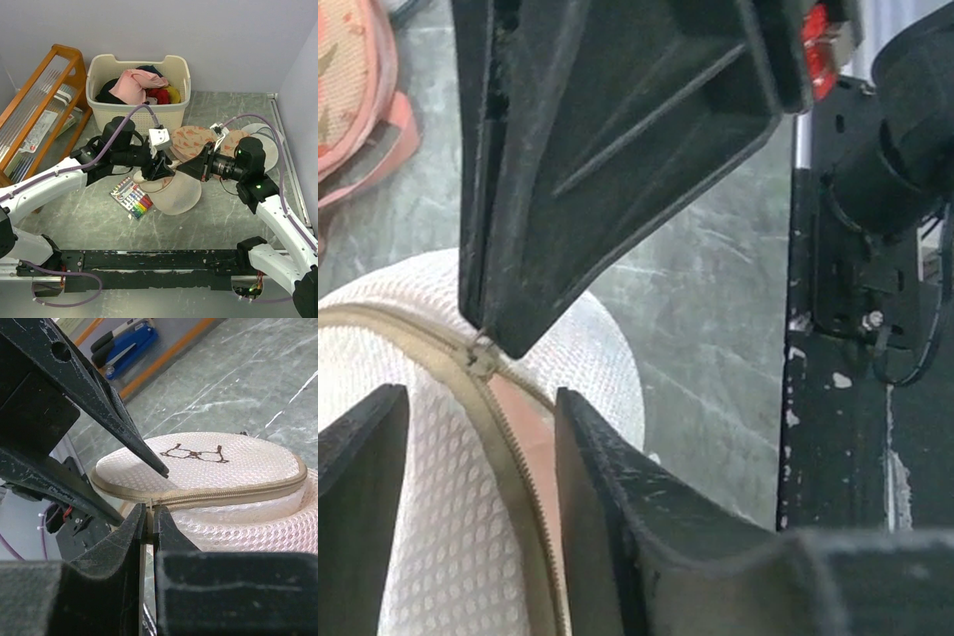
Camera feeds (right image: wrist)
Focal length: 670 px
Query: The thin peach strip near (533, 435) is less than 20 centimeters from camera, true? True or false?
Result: True
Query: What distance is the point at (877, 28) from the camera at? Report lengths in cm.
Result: Around 55.3 centimeters.
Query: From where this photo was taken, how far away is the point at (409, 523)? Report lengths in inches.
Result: 5.6 inches, roughly.
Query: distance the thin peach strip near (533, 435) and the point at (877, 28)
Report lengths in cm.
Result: Around 52.1 centimeters, point to point.
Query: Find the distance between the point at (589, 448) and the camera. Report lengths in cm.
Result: Its depth is about 10.4 centimeters.
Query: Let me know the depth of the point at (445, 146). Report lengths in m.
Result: 0.416 meters.
